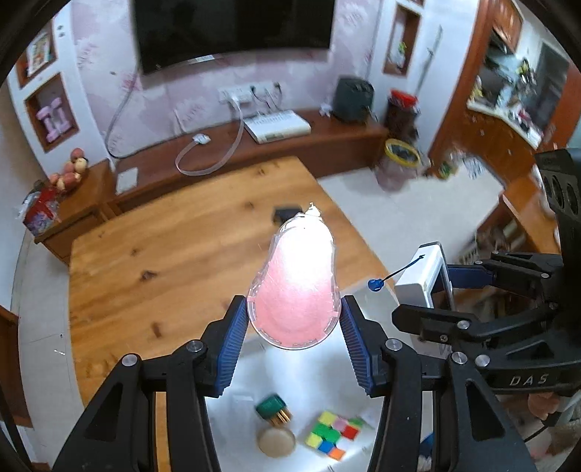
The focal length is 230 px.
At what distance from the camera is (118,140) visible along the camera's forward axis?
3.142 ft

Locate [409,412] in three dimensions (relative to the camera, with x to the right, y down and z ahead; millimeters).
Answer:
(29, 43, 38)

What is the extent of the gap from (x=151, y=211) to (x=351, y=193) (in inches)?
48.30

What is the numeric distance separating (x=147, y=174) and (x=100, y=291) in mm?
820

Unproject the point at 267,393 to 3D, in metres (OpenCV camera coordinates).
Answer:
(-0.033, 0.219, 0.266)

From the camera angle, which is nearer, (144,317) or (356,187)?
(144,317)

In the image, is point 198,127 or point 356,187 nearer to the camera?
point 198,127

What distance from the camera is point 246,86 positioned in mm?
1107

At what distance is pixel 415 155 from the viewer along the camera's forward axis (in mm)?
1314

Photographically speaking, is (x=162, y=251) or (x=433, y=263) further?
(x=162, y=251)

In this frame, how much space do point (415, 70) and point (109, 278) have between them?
2068 mm

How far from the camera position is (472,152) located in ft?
6.19

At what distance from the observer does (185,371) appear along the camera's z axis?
55 mm

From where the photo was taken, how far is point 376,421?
0.720 feet

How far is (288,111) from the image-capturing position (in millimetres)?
1353

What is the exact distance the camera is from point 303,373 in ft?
0.94

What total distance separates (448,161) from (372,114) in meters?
0.76
